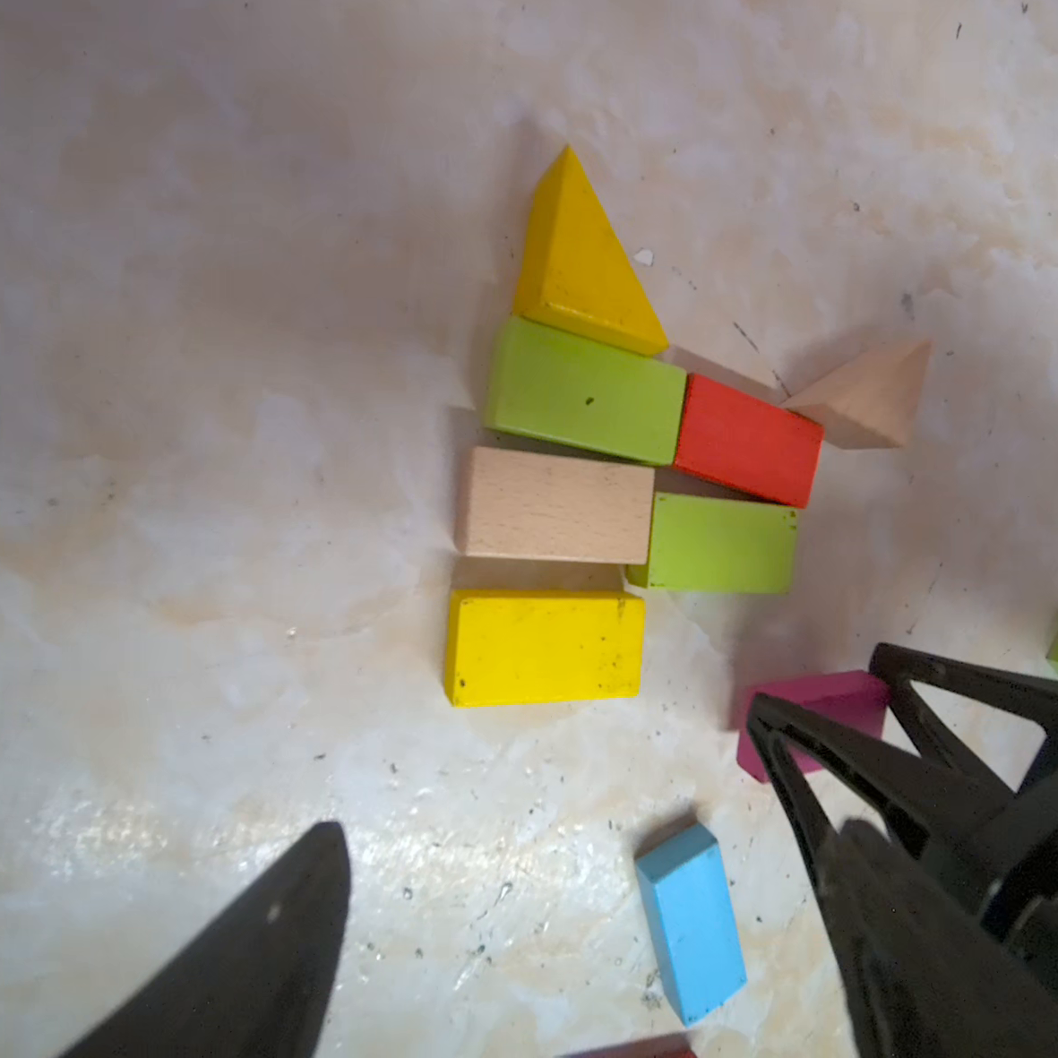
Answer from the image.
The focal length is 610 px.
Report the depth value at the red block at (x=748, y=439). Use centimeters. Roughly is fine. ~21 centimeters
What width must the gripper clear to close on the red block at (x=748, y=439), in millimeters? ~30 millimeters
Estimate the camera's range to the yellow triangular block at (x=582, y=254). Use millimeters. ~163 millimeters
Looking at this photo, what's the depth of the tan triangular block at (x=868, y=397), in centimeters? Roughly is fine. ~21 centimeters
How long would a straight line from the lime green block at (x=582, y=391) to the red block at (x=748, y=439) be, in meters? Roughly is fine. ~0.06 meters
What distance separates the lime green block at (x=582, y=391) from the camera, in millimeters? ~180 millimeters
